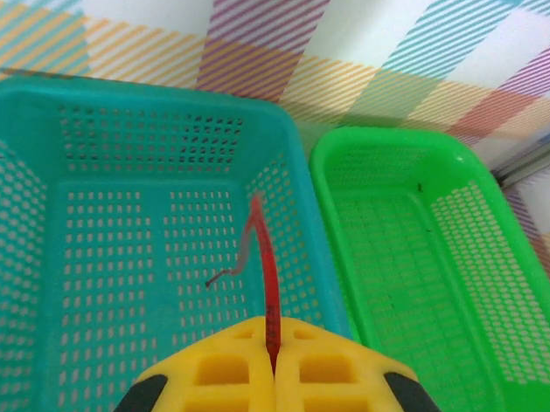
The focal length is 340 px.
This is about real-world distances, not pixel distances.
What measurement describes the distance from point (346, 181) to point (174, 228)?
22.2 centimetres

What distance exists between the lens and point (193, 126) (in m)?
0.336

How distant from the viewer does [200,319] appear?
1.085 feet

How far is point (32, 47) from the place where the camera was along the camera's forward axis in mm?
253

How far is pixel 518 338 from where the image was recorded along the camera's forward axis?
15.80 inches

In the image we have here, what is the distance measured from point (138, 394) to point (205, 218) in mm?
322

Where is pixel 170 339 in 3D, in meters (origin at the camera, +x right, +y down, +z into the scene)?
(-0.095, 0.122, 0.312)

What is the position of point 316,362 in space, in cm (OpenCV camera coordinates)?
(0.9, 3.3, 7.2)

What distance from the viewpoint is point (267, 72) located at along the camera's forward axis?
32.0 cm

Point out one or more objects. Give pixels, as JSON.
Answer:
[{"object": "thin red cable", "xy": [268, 276]}]

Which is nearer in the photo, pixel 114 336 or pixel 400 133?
pixel 114 336

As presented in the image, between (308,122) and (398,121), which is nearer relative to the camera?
(308,122)

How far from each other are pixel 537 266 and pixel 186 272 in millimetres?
395

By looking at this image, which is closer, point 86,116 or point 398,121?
point 86,116

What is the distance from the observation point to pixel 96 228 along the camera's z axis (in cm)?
33.2

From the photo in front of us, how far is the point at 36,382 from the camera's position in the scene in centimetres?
25.6

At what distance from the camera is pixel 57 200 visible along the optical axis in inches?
12.74

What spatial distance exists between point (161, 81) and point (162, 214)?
0.134m
